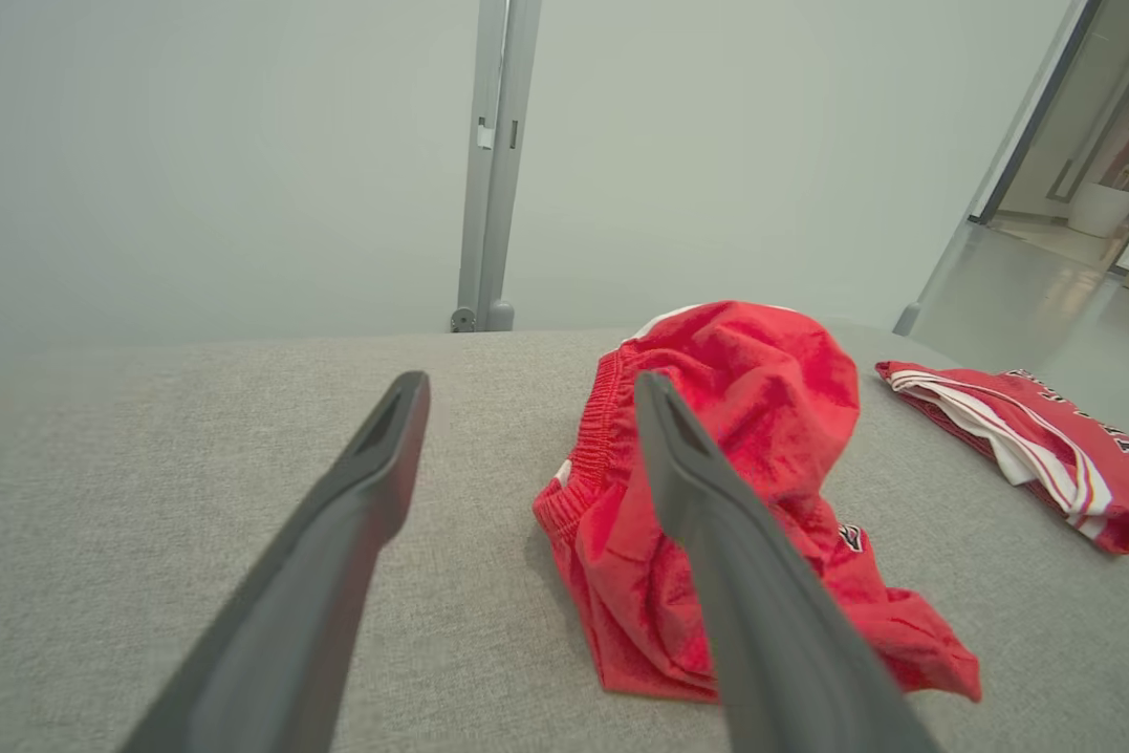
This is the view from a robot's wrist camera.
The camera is 20 cm above the table.
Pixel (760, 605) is 15 cm above the table.
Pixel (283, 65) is 17 cm above the table.
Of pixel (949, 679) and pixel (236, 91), pixel (236, 91) is higher.
